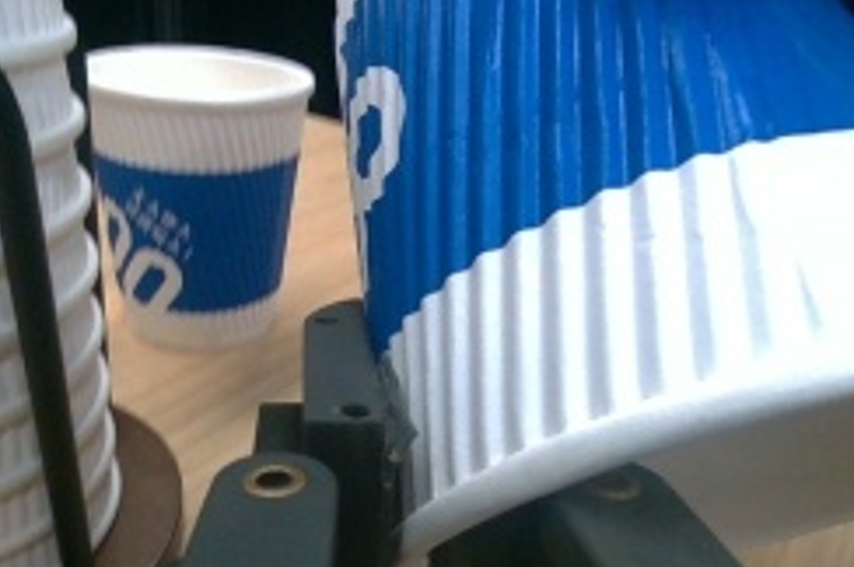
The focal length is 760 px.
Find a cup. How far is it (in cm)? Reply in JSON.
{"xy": [194, 183], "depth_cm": 23.4}
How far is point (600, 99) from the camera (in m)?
0.08
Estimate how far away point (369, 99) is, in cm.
10.4
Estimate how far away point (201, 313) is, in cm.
26.3
